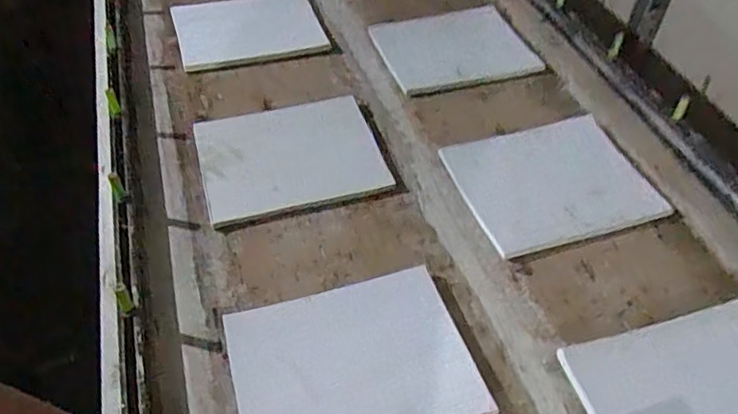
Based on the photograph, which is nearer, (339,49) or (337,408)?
(337,408)

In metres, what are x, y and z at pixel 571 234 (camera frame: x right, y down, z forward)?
(0.276, 0.038, 0.818)

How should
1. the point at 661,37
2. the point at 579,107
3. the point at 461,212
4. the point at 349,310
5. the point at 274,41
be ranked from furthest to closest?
the point at 661,37 → the point at 274,41 → the point at 579,107 → the point at 461,212 → the point at 349,310

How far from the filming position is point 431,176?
888 millimetres

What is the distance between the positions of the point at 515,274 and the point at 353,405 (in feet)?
0.901

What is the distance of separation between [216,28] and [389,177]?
54.6 centimetres

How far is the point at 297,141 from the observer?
939mm

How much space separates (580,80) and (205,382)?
0.773 meters

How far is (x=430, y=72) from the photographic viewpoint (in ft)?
3.467

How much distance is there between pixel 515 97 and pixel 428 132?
0.175 meters

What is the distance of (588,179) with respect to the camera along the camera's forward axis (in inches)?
34.47

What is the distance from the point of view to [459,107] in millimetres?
1012

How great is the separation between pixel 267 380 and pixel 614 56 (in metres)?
0.801

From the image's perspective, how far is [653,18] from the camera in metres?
1.358

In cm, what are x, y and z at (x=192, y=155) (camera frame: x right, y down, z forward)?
(-27.4, -8.0, 93.2)

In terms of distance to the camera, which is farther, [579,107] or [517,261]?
[579,107]

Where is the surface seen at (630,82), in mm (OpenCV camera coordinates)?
(437, -209, 1005)

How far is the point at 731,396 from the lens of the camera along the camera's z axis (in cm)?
66.3

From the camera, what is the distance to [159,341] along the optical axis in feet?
2.322

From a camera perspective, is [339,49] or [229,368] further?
[339,49]

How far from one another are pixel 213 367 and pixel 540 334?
39.3 cm

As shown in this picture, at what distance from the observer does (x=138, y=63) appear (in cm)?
105.0

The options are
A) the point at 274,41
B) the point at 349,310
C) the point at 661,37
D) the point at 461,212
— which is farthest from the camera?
the point at 661,37
